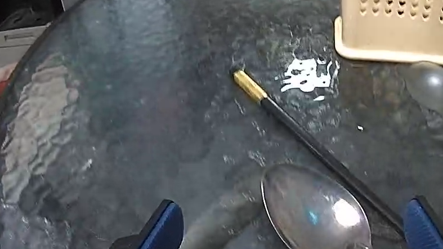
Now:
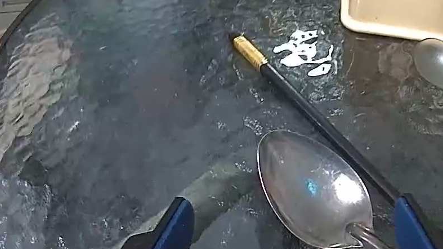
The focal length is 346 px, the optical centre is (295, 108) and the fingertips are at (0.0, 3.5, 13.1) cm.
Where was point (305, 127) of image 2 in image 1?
[305, 156]
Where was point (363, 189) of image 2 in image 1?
[361, 212]
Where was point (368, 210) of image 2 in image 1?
[367, 231]
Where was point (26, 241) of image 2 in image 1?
out of view
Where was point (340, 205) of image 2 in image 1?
[340, 228]
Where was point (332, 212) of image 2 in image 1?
[333, 235]
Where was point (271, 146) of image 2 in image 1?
[274, 177]
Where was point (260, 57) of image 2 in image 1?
[259, 91]
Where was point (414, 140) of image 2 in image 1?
[409, 162]
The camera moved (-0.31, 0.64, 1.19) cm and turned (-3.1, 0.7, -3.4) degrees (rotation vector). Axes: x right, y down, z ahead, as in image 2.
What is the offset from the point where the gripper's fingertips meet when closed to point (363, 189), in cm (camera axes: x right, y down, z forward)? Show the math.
Match in image 1: (361, 212)
Lens distortion: small
With the camera's turn undone = (361, 212) rotated by (3.1, -0.7, 3.4) degrees = (350, 195)
Disparity in x = 350 - 363 = -13 px
Pixels from centre = 350 - 295 = 55 px
Depth = (focal length · move right - pixels from centre · move ahead) / disparity = (346 · (-0.31) - 55 · 1.19) / (-13) = (-107.26 - 65.45) / (-13) = -172.71 / (-13) = 13.3 cm
Right of the camera ≈ 2.7 cm
Down from the camera ≈ 3.2 cm
Offset = (right, down, depth) - fingertips = (2.7, 3.2, 13.3) - (0.0, 3.5, 13.1) = (2.7, -0.3, 0.2) cm
Between the fingers? maybe
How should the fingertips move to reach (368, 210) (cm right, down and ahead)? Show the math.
Match in image 1: (367, 231)
Lens distortion: small
With the camera's turn undone = (367, 231) rotated by (3.1, -0.7, 3.4) degrees = (355, 214)
Disparity in x = 355 - 368 = -13 px
Pixels from centre = 355 - 295 = 60 px
Depth = (focal length · move right - pixels from centre · move ahead) / disparity = (346 · (-0.31) - 60 · 1.19) / (-13) = (-107.26 - 71.4) / (-13) = -178.66 / (-13) = 13.7 cm
Right of the camera ≈ 3.1 cm
Down from the camera ≈ 4.2 cm
Offset = (right, down, depth) - fingertips = (3.1, 4.2, 13.7) - (0.0, 3.5, 13.1) = (3.1, 0.7, 0.6) cm
Between the fingers? maybe
